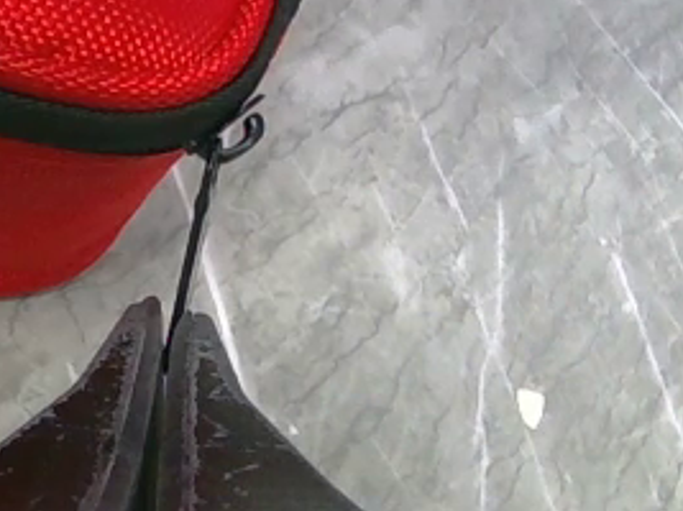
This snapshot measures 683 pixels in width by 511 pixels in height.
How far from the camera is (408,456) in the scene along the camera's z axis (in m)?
0.243

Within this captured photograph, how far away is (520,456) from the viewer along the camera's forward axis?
0.259m

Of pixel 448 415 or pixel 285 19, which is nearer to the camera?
pixel 285 19

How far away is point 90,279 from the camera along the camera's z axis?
0.709ft

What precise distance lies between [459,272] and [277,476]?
0.606ft

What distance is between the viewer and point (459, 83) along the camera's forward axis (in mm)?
289

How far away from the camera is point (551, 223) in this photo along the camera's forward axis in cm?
28.9

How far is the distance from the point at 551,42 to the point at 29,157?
0.706 feet

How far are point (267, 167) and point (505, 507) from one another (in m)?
0.101

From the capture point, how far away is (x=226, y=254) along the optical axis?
9.26 inches

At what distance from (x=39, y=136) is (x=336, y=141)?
141mm

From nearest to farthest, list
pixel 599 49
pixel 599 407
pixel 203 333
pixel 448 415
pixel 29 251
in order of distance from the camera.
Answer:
pixel 203 333
pixel 29 251
pixel 448 415
pixel 599 407
pixel 599 49

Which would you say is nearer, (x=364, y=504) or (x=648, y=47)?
(x=364, y=504)

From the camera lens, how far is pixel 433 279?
0.263 m

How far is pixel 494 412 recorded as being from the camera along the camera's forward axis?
25.9 cm

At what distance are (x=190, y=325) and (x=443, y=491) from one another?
126mm

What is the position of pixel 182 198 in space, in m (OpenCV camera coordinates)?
(-0.038, -0.014, 0.234)

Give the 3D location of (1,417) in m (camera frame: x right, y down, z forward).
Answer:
(-0.069, 0.033, 0.198)

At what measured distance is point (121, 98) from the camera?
127mm

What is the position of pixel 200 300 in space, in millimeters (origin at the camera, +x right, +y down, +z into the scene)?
(-32, 10, 228)

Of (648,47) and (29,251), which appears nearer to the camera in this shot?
(29,251)

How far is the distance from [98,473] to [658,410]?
230 millimetres

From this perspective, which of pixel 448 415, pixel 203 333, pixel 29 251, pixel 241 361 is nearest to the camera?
pixel 203 333
